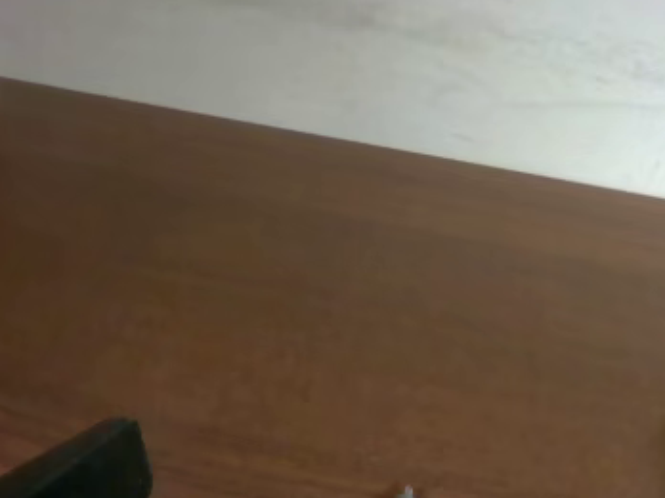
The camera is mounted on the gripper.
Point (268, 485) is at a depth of 294 millimetres.
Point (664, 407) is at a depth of 338 millimetres.
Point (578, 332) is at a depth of 394 millimetres.
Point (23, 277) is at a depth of 418 millimetres.
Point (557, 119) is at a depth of 568 millimetres.
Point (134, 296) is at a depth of 408 millimetres.
